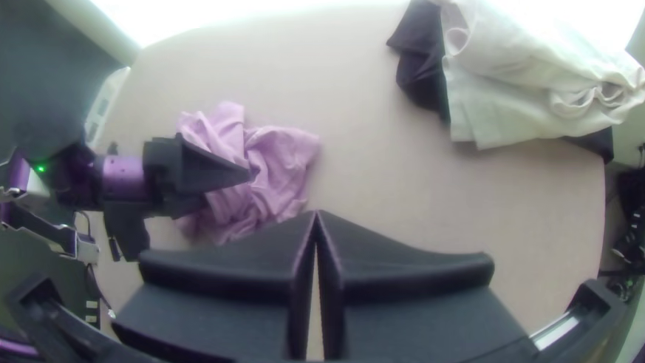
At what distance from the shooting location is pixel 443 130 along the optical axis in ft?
0.852

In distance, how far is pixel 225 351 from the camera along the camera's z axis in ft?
0.095

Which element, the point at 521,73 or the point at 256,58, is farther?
the point at 256,58

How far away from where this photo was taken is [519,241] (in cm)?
20.1

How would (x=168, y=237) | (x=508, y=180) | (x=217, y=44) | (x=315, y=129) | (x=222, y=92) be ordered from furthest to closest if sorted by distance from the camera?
1. (x=217, y=44)
2. (x=222, y=92)
3. (x=168, y=237)
4. (x=315, y=129)
5. (x=508, y=180)

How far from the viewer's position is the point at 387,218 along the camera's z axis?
0.259m

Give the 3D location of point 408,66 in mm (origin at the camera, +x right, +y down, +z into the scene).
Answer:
(110, -143, 285)

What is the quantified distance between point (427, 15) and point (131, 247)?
1.513 ft

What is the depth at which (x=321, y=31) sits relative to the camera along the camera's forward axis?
1.194 ft

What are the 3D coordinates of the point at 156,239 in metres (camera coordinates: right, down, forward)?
(-0.287, 0.110, 0.368)

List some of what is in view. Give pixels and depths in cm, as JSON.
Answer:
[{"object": "shirt", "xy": [285, 159], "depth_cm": 29.1}]

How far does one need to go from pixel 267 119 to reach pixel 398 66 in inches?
7.73

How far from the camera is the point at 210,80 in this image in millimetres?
427

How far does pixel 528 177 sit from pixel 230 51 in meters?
0.532

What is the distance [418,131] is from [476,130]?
0.070 m

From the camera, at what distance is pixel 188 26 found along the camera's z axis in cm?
56.1

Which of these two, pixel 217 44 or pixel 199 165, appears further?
pixel 217 44

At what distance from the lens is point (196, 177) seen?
0.223 m
